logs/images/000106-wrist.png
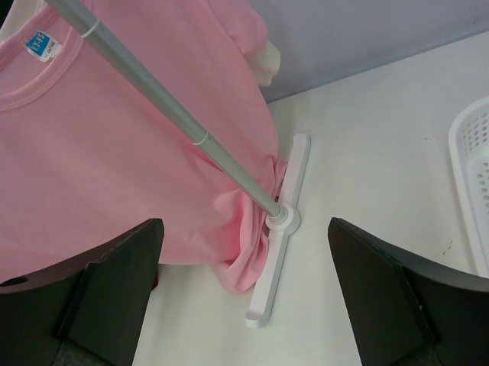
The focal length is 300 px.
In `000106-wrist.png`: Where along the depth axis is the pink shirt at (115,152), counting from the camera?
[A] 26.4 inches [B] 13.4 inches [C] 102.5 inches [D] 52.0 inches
B
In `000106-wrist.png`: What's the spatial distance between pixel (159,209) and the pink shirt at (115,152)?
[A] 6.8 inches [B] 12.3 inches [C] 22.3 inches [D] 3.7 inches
D
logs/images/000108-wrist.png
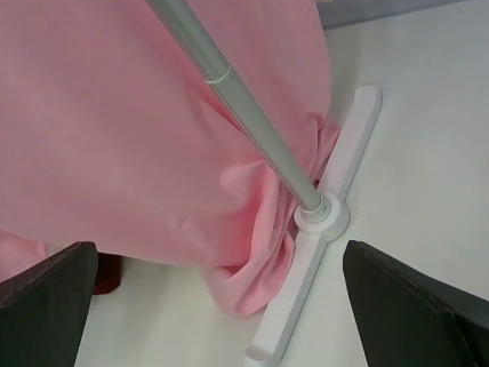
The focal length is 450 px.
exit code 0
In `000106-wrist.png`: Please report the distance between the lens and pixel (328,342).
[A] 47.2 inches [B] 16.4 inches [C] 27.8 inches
B
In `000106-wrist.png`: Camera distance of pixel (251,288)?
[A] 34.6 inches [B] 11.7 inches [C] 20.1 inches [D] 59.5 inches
C
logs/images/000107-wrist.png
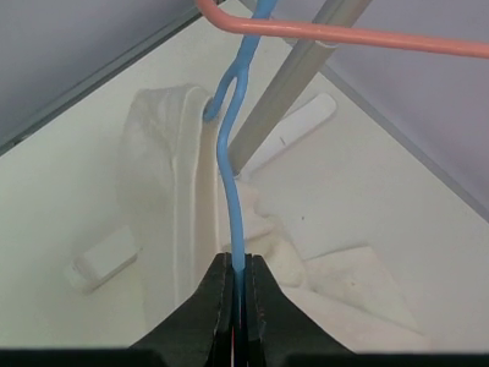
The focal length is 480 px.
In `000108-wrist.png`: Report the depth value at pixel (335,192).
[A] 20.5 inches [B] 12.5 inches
A
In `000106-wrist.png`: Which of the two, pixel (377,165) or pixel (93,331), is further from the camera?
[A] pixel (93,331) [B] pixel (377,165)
B
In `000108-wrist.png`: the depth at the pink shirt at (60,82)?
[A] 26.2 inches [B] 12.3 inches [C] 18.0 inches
B
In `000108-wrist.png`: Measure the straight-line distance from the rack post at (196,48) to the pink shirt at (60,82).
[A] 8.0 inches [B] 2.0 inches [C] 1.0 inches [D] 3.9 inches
D
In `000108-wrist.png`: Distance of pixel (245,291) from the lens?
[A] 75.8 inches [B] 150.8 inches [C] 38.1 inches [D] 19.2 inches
D
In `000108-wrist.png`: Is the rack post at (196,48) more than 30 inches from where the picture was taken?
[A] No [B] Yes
A
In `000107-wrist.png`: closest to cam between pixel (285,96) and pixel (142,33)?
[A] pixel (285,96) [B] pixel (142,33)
A
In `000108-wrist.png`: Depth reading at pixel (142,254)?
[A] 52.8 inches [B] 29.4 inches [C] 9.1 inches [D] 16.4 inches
D
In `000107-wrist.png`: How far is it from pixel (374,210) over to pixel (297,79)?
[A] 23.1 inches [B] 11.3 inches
B
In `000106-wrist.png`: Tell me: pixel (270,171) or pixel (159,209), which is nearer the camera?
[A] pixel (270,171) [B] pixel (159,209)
B
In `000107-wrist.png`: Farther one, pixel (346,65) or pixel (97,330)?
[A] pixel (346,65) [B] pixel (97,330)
A
